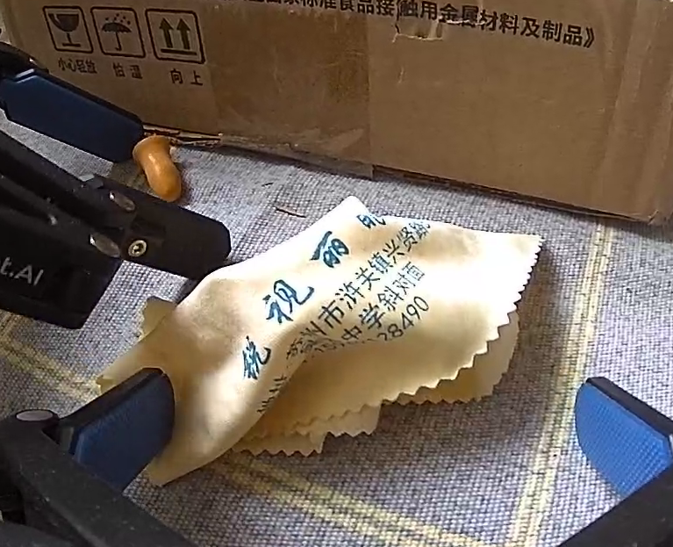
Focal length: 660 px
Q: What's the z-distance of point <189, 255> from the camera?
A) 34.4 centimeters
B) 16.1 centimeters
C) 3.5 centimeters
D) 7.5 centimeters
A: B)
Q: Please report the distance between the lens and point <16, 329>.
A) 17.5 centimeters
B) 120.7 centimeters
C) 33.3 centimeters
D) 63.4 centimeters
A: A)
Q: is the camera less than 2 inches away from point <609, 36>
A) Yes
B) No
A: B)
